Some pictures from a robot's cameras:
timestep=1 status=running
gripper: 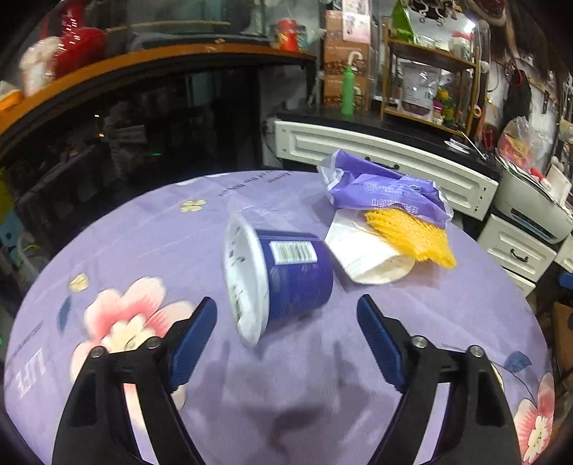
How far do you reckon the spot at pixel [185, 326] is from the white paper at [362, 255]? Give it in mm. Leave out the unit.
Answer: 152
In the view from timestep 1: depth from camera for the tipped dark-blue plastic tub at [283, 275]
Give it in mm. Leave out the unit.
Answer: 126
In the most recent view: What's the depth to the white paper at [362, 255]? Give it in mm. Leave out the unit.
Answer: 186
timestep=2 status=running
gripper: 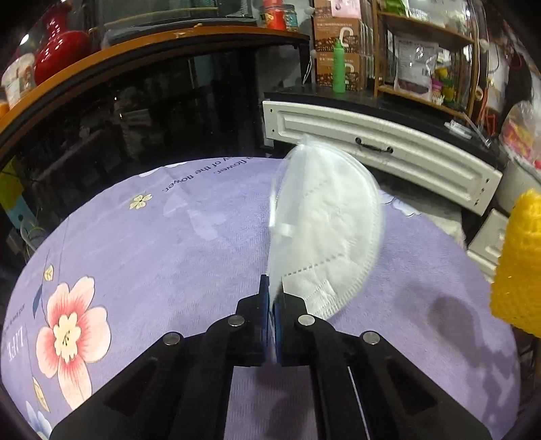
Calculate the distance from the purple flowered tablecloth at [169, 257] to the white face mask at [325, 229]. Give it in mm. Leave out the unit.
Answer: 145
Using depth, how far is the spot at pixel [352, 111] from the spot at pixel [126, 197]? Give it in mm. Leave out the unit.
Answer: 566
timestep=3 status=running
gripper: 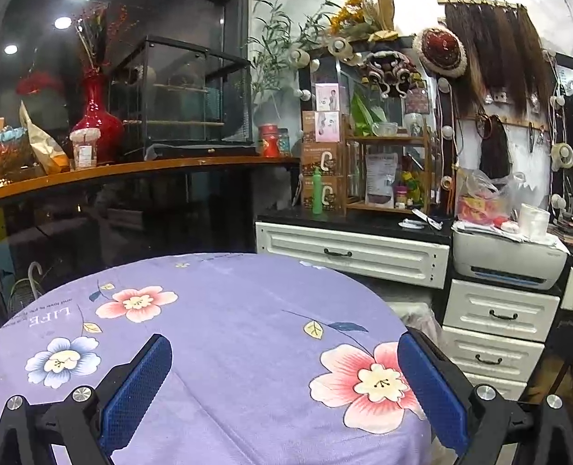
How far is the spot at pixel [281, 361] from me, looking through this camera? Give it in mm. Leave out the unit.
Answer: 326
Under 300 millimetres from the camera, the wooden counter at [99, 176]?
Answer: no
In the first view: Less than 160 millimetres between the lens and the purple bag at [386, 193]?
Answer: no
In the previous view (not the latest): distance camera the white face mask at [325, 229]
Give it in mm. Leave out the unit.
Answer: 130
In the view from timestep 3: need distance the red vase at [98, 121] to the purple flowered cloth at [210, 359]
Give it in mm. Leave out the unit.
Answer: 989
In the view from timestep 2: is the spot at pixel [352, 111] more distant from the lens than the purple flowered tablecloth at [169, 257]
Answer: yes
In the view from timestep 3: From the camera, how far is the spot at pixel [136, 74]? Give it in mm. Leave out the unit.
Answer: 897
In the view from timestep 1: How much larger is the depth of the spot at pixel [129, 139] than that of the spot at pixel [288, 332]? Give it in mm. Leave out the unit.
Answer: 1135
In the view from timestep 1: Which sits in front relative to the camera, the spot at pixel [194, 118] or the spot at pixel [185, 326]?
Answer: spot at pixel [185, 326]
